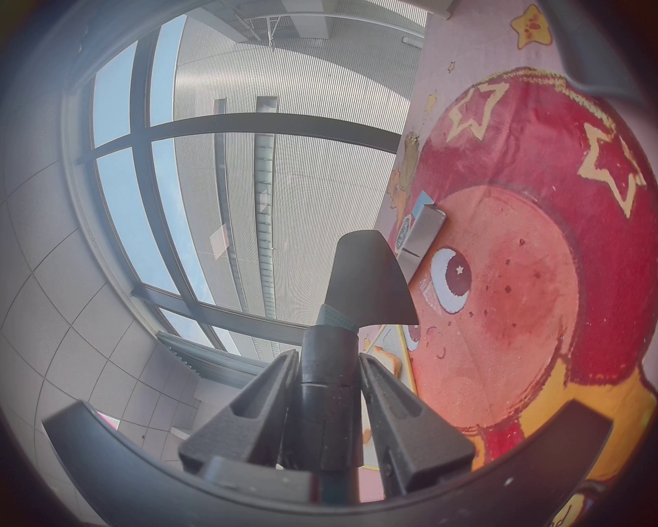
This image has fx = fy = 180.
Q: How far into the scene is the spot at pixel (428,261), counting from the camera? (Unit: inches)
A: 7.2 inches
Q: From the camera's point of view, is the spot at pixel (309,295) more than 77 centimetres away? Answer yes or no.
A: Yes
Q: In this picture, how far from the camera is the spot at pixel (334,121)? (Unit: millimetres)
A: 498 millimetres
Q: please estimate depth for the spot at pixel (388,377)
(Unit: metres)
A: 0.065 metres
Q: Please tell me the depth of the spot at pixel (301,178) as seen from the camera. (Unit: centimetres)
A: 81.1 centimetres
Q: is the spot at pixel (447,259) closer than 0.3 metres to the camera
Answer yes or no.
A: Yes
